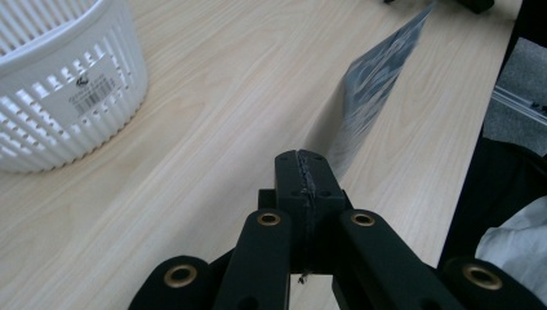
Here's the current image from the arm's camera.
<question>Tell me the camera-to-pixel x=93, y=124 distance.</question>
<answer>203 mm</answer>
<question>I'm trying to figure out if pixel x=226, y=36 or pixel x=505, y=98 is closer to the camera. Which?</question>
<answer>Pixel x=226, y=36</answer>
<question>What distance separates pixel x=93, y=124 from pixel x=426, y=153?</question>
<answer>283 mm</answer>
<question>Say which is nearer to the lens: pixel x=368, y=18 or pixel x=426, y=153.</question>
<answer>Pixel x=426, y=153</answer>
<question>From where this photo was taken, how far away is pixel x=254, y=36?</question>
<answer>314 mm</answer>
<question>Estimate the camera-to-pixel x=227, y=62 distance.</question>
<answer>291 mm</answer>
